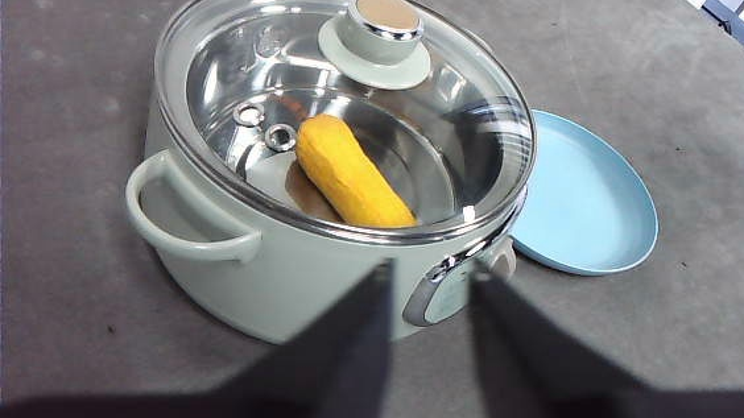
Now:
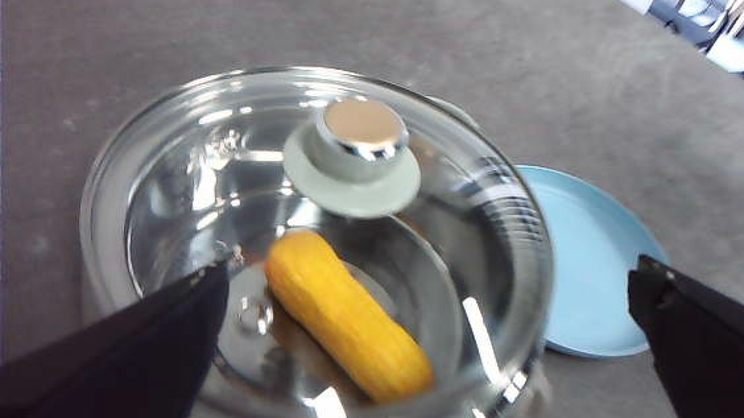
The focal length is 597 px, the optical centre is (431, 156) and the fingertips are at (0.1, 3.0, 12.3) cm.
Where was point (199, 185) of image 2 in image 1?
[250, 64]
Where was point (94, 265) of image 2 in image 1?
[163, 94]
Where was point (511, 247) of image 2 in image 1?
[501, 145]
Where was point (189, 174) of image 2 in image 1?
[244, 55]
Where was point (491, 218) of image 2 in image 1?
[488, 122]
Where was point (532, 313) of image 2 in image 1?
[508, 192]
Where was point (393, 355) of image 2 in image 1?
[390, 215]
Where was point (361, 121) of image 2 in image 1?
[385, 10]
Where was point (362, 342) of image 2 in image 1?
[365, 201]
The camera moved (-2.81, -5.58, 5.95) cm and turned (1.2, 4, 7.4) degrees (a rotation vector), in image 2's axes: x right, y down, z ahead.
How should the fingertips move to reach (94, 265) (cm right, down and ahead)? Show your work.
In image 1: (163, 94)
Lens distortion: small
With the camera's turn undone = (163, 94) rotated by (-1.2, -4, -7.4) degrees = (107, 144)
Shift in y = 144 − 265 = -121 px
Pixels from centre = 144 − 156 = -12 px
Depth = (focal length × move down − pixels from centre × move ahead) ÷ shift = (597 × (-5.58) − (-12) × 5.95) ÷ (-121) = (-3331.26 − (-71.4)) ÷ (-121) = -3259.86 ÷ (-121) = 26.9 cm
Right of the camera = (x − centre x) × depth ÷ focal length = (94 − 431) × 26.9 ÷ 597 = -15.2 cm
Down from the camera = (y − centre y) × depth ÷ focal length = (265 − 156) × 26.9 ÷ 597 = 4.9 cm
Offset = (right, down, depth) − fingertips = (-15.2, 4.9, 26.9) − (0.1, 3.0, 12.3) = (-15.3, 1.9, 14.6) cm
Between the fingers? no
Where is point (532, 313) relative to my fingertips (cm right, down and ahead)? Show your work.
In image 1: (508, 192)
Lens distortion: small
With the camera's turn undone = (508, 192) rotated by (-1.2, -4, -7.4) degrees = (471, 197)
Shift in y = 197 − 313 = -116 px
Pixels from centre = 197 − 156 = 41 px
Depth = (focal length × move down − pixels from centre × move ahead) ÷ shift = (597 × (-5.58) − 41 × 5.95) ÷ (-116) = (-3331.26 − 243.95) ÷ (-116) = -3575.21 ÷ (-116) = 30.8 cm
Right of the camera = (x − centre x) × depth ÷ focal length = (532 − 431) × 30.8 ÷ 597 = 5.2 cm
Down from the camera = (y − centre y) × depth ÷ focal length = (313 − 156) × 30.8 ÷ 597 = 8.1 cm
Offset = (right, down, depth) − fingertips = (5.2, 8.1, 30.8) − (0.1, 3.0, 12.3) = (5.1, 5.1, 18.5) cm
Between the fingers? no
